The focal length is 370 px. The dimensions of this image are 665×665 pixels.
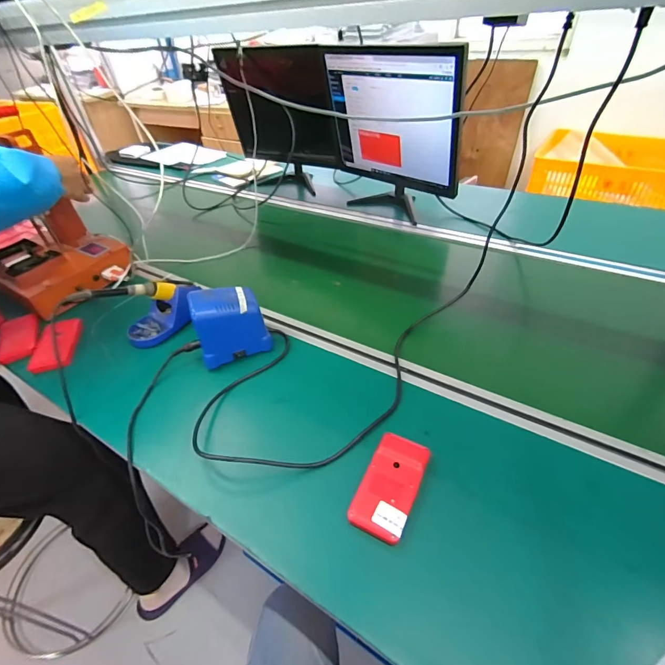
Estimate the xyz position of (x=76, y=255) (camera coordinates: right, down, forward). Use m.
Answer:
(-0.572, -0.173, 0.806)

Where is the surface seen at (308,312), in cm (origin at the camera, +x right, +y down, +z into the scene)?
(-7.7, -6.6, 117.1)

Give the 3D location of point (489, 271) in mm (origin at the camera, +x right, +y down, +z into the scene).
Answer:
(377, -149, 882)

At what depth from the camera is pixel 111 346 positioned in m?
0.67

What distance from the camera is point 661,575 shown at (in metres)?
0.38

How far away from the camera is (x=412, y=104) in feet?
2.58

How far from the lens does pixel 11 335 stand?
69.0cm

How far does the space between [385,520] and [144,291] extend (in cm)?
52.5

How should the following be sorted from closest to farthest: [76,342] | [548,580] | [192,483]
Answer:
[548,580], [192,483], [76,342]

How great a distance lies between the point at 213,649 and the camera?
3.168 ft

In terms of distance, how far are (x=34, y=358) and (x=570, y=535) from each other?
2.733ft

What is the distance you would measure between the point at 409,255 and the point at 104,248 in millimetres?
755

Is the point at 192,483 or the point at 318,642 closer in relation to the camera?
the point at 192,483

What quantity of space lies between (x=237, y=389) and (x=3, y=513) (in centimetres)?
54.5

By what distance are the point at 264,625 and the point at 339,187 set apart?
1121 millimetres

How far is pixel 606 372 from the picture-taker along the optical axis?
30.94 inches

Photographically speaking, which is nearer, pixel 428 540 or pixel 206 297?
pixel 428 540

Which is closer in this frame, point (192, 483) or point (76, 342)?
point (192, 483)

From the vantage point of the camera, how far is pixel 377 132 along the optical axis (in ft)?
2.92

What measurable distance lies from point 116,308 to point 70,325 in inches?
3.34

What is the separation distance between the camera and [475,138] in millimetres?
2038

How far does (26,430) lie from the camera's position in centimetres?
67.3

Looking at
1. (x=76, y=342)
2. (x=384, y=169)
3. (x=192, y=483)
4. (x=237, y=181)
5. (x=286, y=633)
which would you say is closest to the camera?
(x=192, y=483)
